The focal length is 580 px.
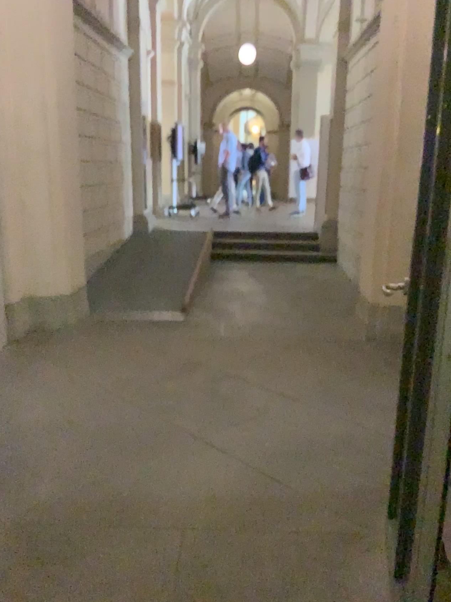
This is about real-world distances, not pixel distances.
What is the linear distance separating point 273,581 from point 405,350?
0.99 metres

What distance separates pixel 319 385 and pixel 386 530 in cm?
168

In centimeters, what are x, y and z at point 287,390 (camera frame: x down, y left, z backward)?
(60, -42, -389)

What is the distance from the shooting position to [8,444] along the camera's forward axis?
307 cm

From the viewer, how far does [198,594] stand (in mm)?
2021

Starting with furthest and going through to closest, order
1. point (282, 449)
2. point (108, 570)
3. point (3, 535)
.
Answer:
point (282, 449) → point (3, 535) → point (108, 570)

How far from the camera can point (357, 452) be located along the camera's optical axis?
9.97ft

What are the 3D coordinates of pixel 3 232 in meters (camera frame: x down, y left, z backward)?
(-0.54, 1.75, -4.58)

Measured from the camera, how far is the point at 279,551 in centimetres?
225

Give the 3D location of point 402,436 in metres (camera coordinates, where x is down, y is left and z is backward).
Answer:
(0.48, -0.63, -2.03)

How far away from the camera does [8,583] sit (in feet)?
6.79

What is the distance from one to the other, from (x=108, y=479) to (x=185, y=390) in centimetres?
118

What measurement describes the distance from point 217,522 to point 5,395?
6.13 ft

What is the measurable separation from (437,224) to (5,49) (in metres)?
4.07

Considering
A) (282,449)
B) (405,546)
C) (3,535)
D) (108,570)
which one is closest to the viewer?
(405,546)

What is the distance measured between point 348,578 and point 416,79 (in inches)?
153

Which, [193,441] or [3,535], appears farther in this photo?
[193,441]

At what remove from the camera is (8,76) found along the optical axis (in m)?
4.47

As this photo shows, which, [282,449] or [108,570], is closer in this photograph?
[108,570]

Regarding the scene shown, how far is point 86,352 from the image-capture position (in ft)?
15.0

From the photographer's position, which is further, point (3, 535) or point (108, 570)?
point (3, 535)

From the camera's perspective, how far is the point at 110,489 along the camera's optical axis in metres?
2.66

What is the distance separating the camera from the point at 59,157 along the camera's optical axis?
5.02 meters
